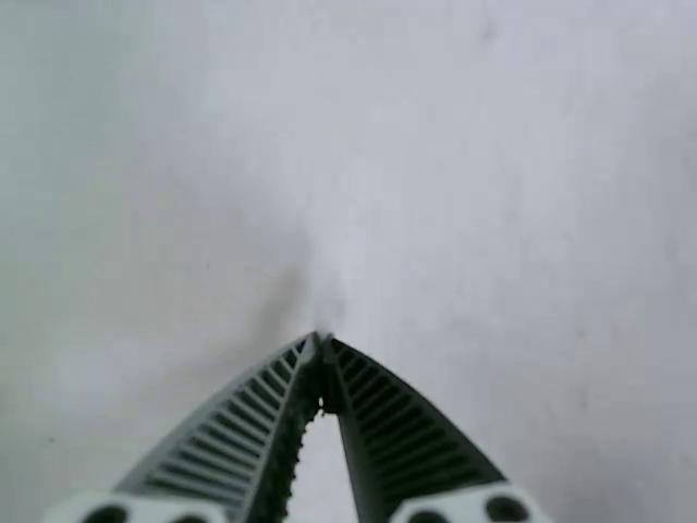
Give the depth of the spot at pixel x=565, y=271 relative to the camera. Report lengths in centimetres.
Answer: Depth: 13.1 cm.
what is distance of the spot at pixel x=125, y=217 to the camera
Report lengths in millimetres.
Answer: 129 mm or so.
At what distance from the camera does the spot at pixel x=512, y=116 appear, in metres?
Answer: Depth: 0.124 m.
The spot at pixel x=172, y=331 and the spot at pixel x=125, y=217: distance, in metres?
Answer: Best guess: 0.032 m.
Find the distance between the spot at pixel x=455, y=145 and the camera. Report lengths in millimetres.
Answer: 125 mm or so.
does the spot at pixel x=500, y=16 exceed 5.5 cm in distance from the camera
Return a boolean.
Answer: True
